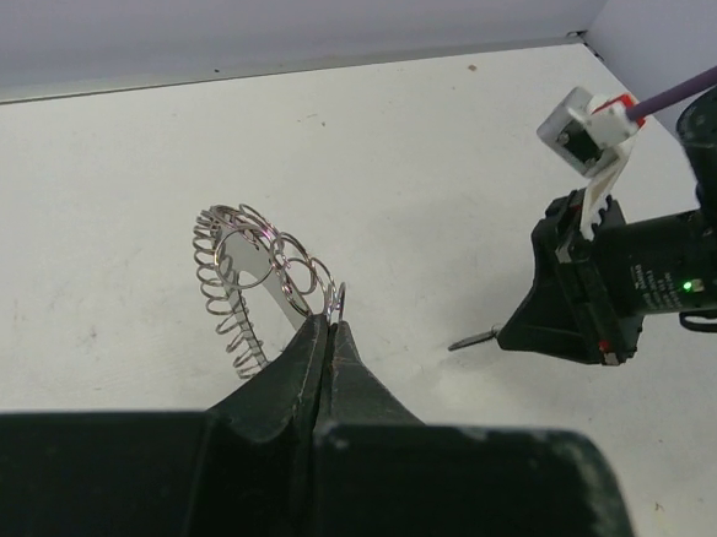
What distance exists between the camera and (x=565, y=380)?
46.2 centimetres

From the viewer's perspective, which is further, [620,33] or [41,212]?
[620,33]

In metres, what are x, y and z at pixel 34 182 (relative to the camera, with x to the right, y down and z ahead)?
(-0.306, -0.082, 0.443)

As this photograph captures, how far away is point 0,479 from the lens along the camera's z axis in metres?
0.030

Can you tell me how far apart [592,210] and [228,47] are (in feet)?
1.631

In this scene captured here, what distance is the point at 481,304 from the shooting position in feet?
1.595

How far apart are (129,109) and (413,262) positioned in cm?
34.9

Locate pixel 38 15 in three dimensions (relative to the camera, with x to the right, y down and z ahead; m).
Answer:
(-0.320, -0.253, 0.470)

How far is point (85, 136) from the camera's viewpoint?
1.590 ft

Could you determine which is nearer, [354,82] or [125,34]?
[125,34]

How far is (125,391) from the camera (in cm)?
36.5

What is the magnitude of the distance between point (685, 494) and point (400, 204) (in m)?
0.378

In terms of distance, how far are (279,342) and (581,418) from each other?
284mm

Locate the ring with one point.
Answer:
[251,275]

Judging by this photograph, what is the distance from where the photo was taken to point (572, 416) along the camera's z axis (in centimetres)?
44.4

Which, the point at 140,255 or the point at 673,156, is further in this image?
the point at 673,156

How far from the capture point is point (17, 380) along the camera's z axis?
351 mm

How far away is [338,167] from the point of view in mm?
540
